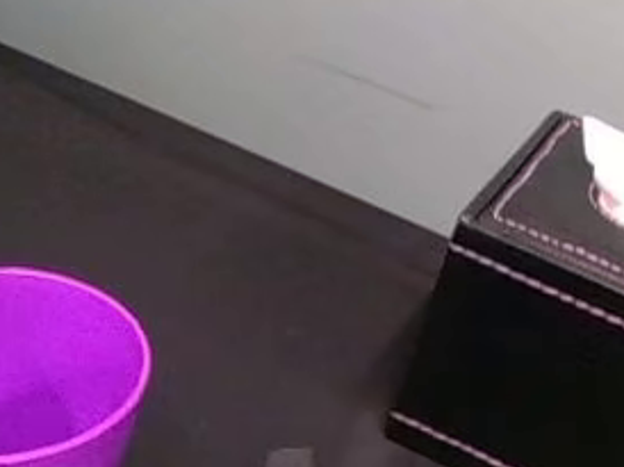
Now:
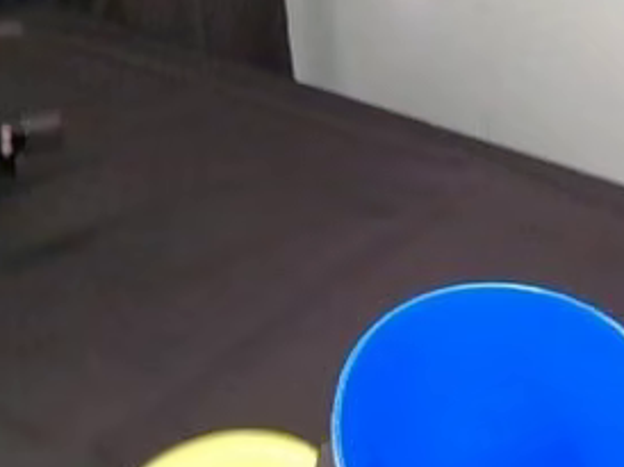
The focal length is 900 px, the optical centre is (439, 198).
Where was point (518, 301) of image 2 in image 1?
moved
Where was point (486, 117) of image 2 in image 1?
[58, 42]
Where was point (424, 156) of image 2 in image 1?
out of view
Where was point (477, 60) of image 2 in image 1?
out of view
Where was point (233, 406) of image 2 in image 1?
out of view
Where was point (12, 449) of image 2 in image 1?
out of view
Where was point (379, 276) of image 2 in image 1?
out of view
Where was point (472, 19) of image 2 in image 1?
out of view
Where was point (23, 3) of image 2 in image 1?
out of view
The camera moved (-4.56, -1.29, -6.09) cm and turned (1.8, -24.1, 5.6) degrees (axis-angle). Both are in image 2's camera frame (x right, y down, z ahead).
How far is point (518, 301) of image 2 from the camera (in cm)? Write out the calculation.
Same point in image 1: it moved, so can't triangulate
Depth ≈ 17.0 cm
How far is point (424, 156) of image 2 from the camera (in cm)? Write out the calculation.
Same point in image 1: out of view, so can't triangulate
Depth ≈ 60.1 cm
